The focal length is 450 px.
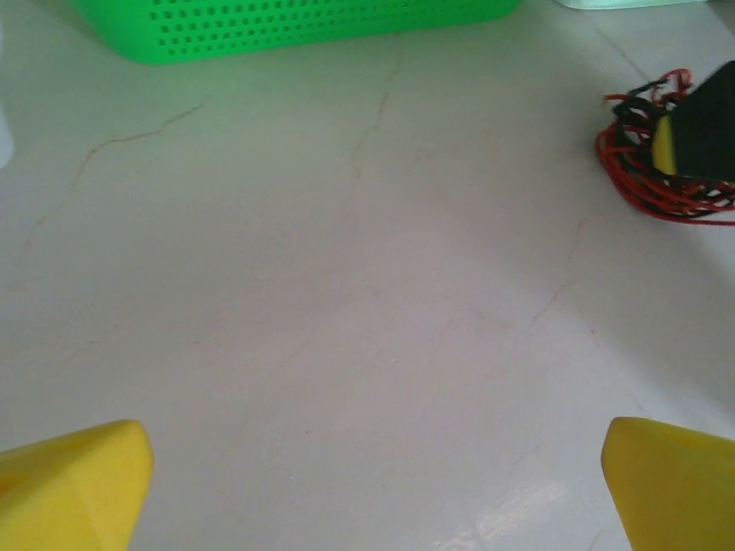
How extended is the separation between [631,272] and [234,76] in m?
0.305

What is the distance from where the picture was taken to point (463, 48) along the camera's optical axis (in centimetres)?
34.1

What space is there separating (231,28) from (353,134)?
9.5 cm

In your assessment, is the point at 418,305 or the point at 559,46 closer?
the point at 418,305

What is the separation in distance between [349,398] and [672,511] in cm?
19.5

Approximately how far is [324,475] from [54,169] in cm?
22.9

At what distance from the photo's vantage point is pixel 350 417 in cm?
25.4

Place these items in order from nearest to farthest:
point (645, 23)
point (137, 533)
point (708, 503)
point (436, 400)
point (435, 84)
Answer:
point (708, 503) → point (137, 533) → point (436, 400) → point (435, 84) → point (645, 23)

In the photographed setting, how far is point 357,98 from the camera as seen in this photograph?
0.309 metres

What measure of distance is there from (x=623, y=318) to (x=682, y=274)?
6.7 centimetres

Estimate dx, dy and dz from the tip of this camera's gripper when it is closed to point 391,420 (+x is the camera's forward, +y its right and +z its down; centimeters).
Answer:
(16.5, 1.2, 4.9)

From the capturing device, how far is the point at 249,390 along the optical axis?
0.809 feet

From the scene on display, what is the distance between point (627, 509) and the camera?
8.6 centimetres

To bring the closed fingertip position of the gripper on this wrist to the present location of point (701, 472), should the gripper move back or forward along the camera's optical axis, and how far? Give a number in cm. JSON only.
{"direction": "back", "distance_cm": 2.6}

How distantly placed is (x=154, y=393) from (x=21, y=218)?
4.76 inches

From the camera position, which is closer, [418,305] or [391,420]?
[391,420]

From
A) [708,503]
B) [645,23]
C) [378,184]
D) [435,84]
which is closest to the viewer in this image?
[708,503]

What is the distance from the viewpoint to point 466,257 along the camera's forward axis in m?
0.296

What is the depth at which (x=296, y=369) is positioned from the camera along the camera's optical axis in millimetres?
255

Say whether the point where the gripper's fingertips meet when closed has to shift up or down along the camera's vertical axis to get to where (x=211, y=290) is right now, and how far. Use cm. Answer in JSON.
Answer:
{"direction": "up", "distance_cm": 2.6}

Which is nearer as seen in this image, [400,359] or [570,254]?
[400,359]

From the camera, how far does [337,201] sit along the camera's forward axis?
0.940ft

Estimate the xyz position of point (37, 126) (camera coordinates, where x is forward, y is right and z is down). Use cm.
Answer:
(25.8, -19.1, -8.5)

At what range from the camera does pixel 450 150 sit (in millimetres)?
315

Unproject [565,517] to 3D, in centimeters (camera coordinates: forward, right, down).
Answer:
(26.6, 11.7, 14.4)

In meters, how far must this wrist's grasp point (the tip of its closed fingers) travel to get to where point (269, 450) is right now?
0.168

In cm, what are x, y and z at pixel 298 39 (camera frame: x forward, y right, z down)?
(29.4, -4.6, -15.4)
